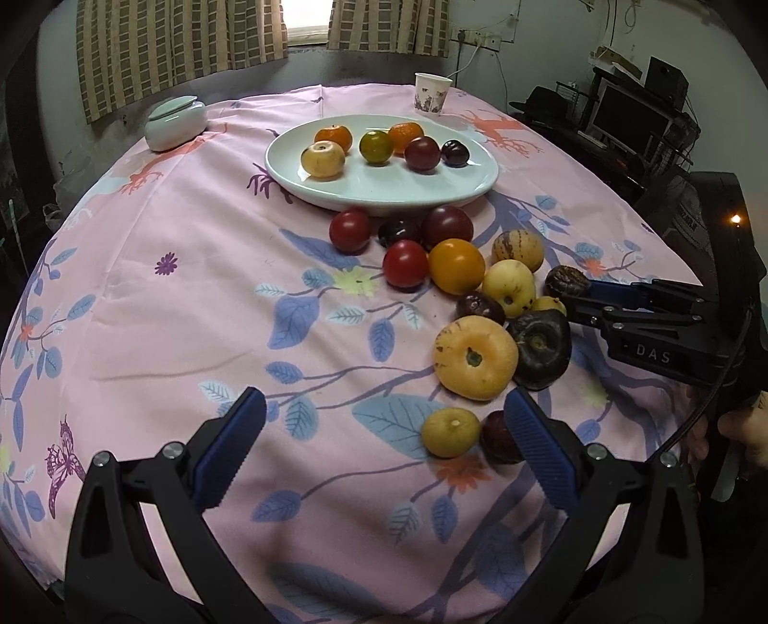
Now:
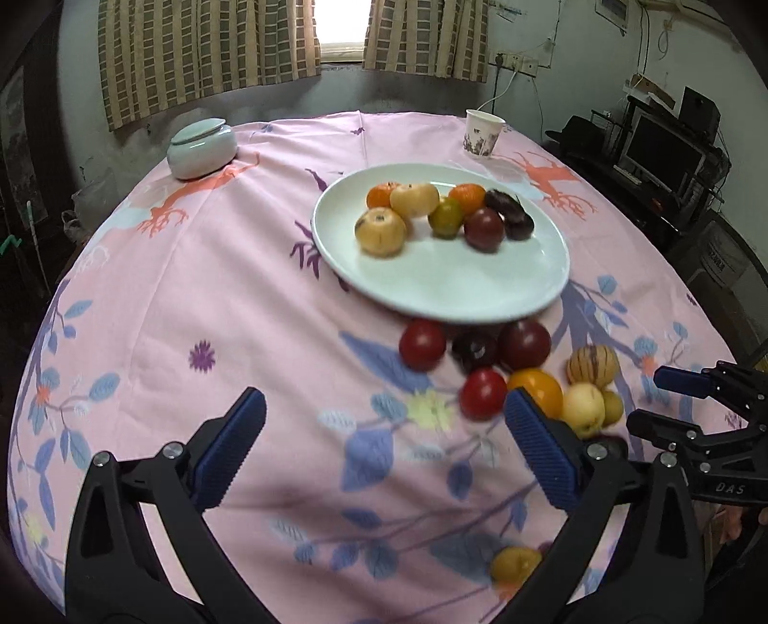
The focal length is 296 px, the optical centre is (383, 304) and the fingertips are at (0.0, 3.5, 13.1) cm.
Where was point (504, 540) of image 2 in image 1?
[433, 404]
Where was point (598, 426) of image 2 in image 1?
[524, 300]
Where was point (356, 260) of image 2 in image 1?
[301, 182]
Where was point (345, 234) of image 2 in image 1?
[294, 165]
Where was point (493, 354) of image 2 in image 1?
[414, 235]
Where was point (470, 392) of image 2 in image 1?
[390, 258]
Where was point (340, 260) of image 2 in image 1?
[286, 180]
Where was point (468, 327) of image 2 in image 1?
[394, 218]
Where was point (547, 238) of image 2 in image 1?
[480, 161]
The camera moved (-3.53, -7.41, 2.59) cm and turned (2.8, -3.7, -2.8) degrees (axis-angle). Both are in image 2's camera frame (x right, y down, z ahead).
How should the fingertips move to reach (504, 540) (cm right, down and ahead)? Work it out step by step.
Match in image 1: (433, 404)
Lens distortion: too large to triangulate
Depth ≈ 11.9 cm
Right of the camera ≈ 7.0 cm
Down from the camera ≈ 13.7 cm
Offset = (right, down, depth) - fingertips = (7.0, 13.7, 11.9) - (0.0, 3.5, 13.1) = (7.0, 10.2, -1.2) cm
If I closed now, would that point be between the fingertips? no
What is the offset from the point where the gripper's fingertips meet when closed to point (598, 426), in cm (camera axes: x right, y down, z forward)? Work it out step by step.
Match in image 1: (524, 300)
Lens distortion: too large to triangulate
Depth ≈ 14.5 cm
Right of the camera ≈ 14.3 cm
Down from the camera ≈ 8.1 cm
Offset = (right, down, depth) - fingertips = (14.3, 8.1, 14.5) - (0.0, 3.5, 13.1) = (14.3, 4.6, 1.4) cm
If I closed now, would that point be between the fingertips? no
